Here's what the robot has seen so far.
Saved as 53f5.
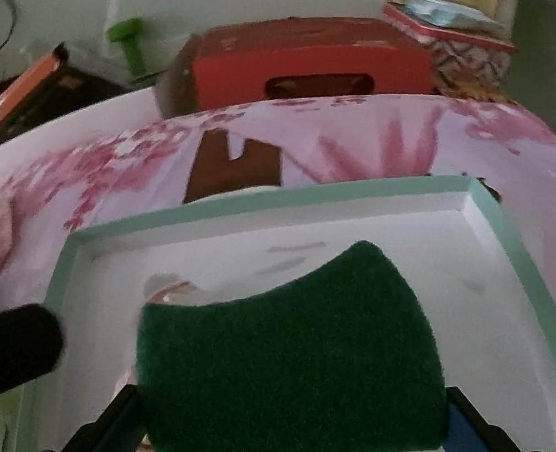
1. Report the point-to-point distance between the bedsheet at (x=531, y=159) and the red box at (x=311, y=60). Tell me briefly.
Roughly 11.7 inches in a straight line.
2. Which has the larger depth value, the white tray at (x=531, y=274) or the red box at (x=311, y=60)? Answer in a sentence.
The red box is more distant.
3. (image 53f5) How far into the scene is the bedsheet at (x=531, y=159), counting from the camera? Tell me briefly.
10.6 inches from the camera.
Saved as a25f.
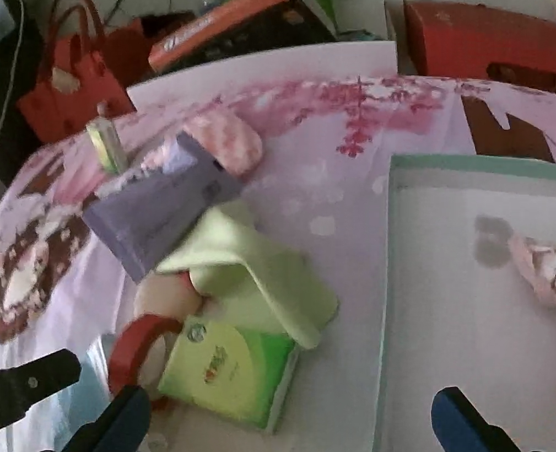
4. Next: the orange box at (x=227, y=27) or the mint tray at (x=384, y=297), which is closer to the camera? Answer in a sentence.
I'd say the mint tray.
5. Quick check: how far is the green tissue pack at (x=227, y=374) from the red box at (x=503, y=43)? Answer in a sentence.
That's roughly 20.3 inches.
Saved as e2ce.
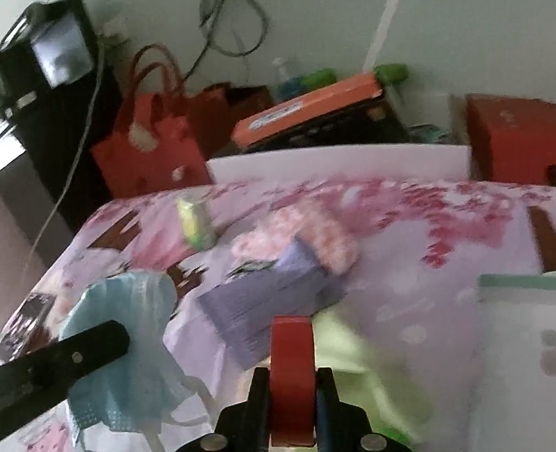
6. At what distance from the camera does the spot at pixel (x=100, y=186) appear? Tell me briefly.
Estimated at 27.0 inches.
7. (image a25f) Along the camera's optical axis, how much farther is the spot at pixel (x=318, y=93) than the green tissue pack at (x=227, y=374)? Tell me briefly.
Roughly 8.5 inches.
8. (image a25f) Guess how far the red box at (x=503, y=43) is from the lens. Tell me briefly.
Approximately 13.7 inches.
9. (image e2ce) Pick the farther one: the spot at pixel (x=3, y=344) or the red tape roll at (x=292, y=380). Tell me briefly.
The spot at pixel (x=3, y=344).
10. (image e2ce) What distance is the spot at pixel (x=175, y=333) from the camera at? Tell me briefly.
About 11.6 inches from the camera.
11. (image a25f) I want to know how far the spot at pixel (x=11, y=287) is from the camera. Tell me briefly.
Maybe 11.5 inches.
